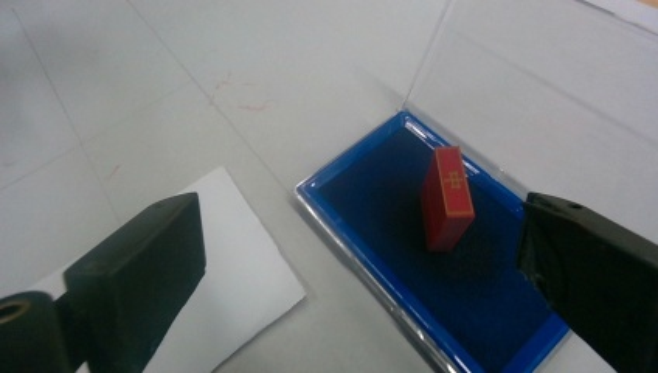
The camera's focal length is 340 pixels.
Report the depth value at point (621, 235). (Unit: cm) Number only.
6.8
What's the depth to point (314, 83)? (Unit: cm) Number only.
24.6
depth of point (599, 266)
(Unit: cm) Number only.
6.9
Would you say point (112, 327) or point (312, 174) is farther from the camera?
point (312, 174)
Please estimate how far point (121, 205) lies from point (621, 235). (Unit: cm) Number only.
23.8
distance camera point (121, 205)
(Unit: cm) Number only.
21.1
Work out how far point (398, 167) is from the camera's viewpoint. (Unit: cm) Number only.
18.7
